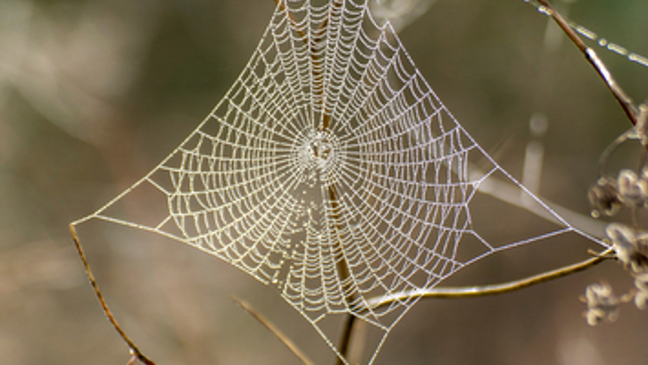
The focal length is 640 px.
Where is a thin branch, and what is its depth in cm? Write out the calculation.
Position in the image: (488, 289)
Endpoints: (369, 305), (610, 258)
Span in the image = √((610 − 369)² + (305 − 258)²) = 246 px
Physical span ≈ 10.1 cm
Distance from the camera = focal length × physical span ÷ span in the image = 640 × 10.1 ÷ 246 = 26.3 cm
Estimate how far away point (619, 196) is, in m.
0.224
